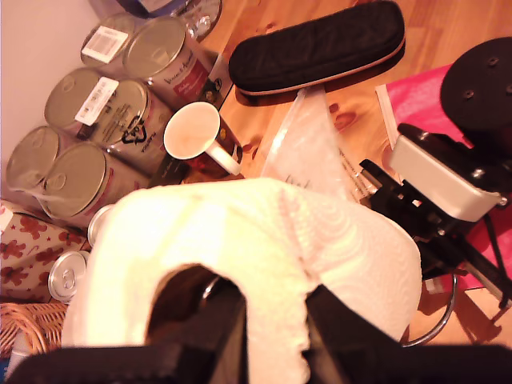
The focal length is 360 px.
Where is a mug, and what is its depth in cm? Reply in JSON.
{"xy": [198, 138], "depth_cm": 45.6}
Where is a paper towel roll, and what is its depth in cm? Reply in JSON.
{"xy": [234, 219], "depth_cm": 10.8}
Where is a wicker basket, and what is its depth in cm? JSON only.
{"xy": [40, 320], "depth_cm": 39.9}
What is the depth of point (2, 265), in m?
0.476
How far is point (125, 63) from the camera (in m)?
0.497
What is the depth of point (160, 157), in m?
0.496
